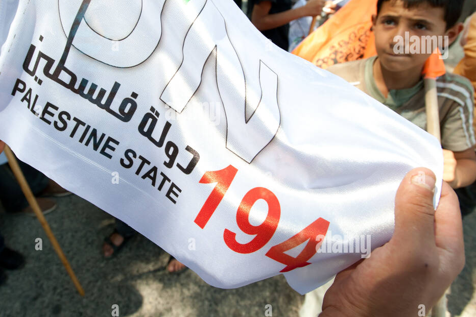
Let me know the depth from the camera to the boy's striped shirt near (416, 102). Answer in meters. Approximately 1.054 m.
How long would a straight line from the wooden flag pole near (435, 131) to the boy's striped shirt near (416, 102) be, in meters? roughly 0.121 m
